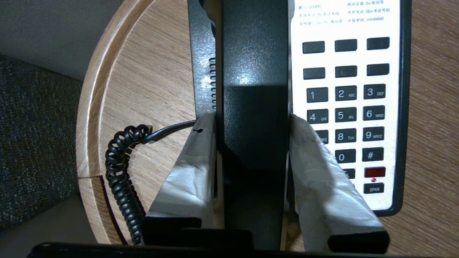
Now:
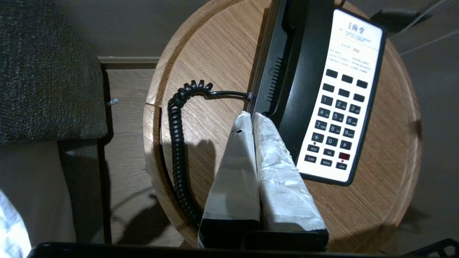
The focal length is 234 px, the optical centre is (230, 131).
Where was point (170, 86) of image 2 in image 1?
[103, 145]
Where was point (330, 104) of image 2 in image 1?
[324, 98]
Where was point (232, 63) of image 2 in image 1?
[174, 83]
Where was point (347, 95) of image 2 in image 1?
[353, 73]
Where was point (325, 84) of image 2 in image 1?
[306, 70]
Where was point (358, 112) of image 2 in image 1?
[382, 95]
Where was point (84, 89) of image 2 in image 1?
hidden
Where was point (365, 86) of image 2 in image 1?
[385, 44]
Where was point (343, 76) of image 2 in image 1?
[337, 43]
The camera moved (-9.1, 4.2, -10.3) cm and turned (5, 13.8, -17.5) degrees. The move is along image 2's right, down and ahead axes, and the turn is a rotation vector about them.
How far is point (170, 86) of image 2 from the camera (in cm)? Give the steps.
Same point in image 1: (103, 145)
Lens distortion: small
Corrected for the turn = (103, 145) rotated by (-5, -13.8, 17.5) degrees = (16, 114)
Parallax in x = 16 − 170 = -154 px
Pixels from centre = 16 − 230 = -214 px
Depth = (focal length × move right − pixels from centre × move ahead) / parallax = (234 × (-9.1) − (-214) × (-10.3)) / (-154) = (-2129.4 − 2204.2) / (-154) = -4333.6 / (-154) = 28.1 cm
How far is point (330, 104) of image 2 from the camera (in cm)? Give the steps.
Same point in image 1: (324, 98)
Lens distortion: small
Corrected for the turn = (324, 98) rotated by (-5, -13.8, 17.5) degrees = (266, 139)
Parallax in x = 266 − 330 = -64 px
Pixels from centre = 266 − 230 = 36 px
Depth = (focal length × move right − pixels from centre × move ahead) / parallax = (234 × (-9.1) − 36 × (-10.3)) / (-64) = (-2129.4 − (-370.8)) / (-64) = -1758.6 / (-64) = 27.5 cm
